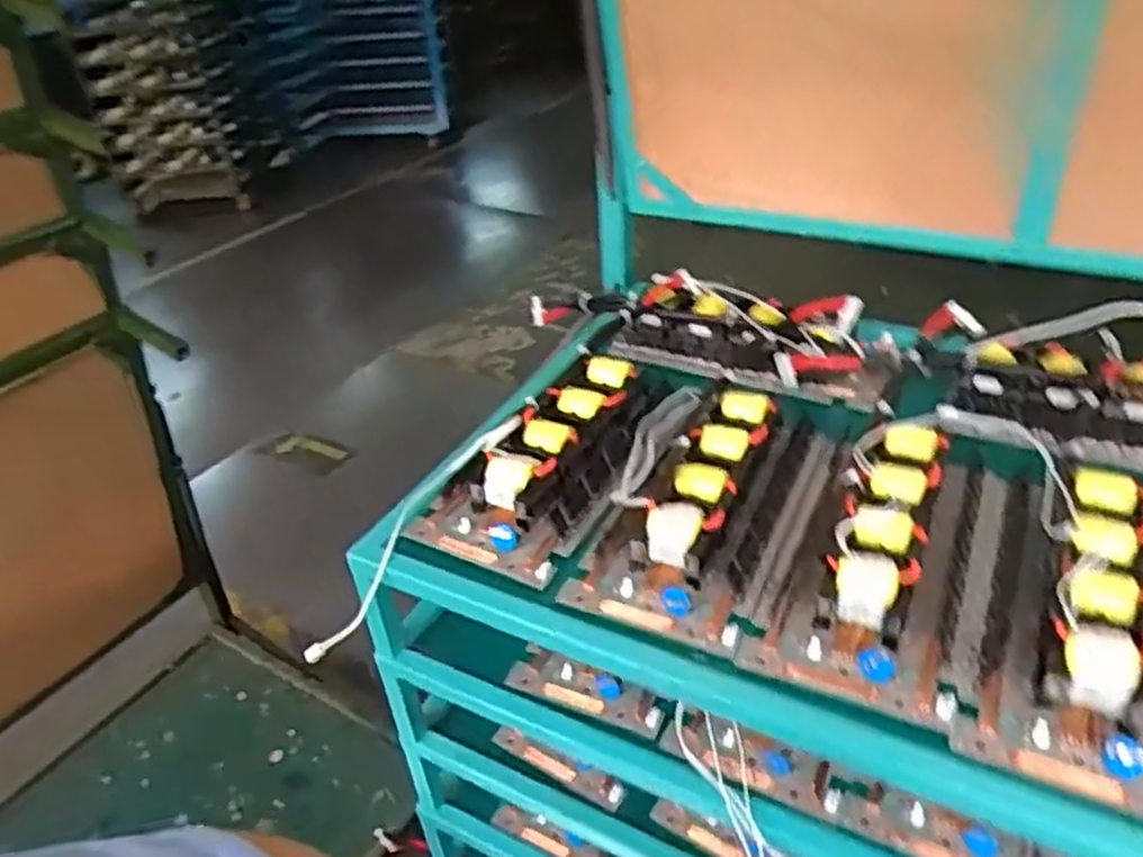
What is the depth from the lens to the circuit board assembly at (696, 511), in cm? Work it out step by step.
Edges: (752, 391), (652, 634)
Actual size across the view ≈ 21.8 cm
Size in the image = √((752 − 652)² + (634 − 391)²) = 263 px
Focal length ≈ 840 px
Depth = focal length × actual size ÷ size in the image = 840 × 21.8 ÷ 263 = 69.6 cm
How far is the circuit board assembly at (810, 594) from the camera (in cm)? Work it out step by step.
Edges: (836, 474), (834, 696)
Actual size across the view ≈ 16.5 cm
Size in the image = √((836 − 834)² + (696 − 474)²) = 222 px
Depth = focal length × actual size ÷ size in the image = 840 × 16.5 ÷ 222 = 62.4 cm
